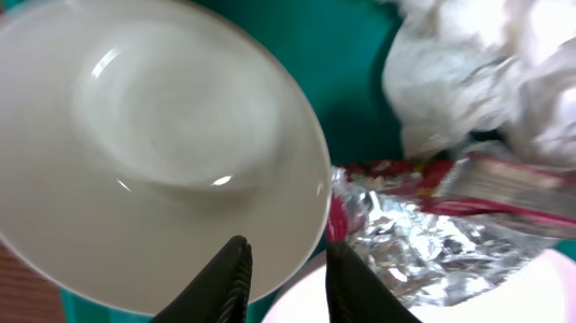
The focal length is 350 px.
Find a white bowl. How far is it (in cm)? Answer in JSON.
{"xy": [139, 149], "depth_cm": 14.7}
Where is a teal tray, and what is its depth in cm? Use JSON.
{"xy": [323, 27], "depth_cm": 13.6}
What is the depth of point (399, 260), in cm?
13.4
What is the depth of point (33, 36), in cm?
11.0
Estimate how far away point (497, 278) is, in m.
0.131
